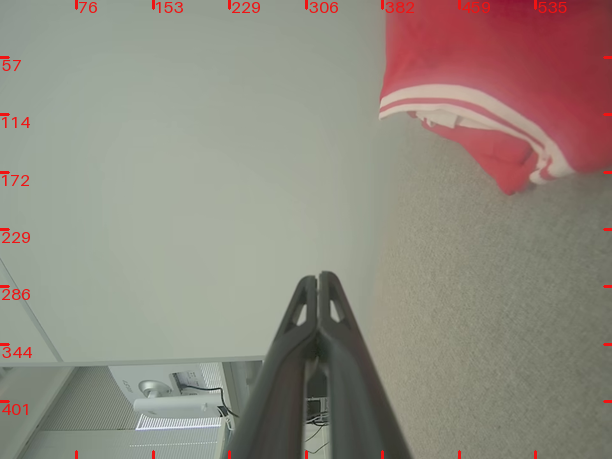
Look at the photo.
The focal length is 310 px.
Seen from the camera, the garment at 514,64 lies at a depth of 11.5 centimetres.
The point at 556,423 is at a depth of 13.6 centimetres.
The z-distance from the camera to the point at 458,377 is 21.9 centimetres.
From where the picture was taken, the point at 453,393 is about 22.5 centimetres away.
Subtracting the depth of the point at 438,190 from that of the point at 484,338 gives -5.9 centimetres.
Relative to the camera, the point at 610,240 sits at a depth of 11.1 centimetres.
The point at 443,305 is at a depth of 24.0 centimetres.
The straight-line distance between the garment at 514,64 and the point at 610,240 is 7.6 centimetres.
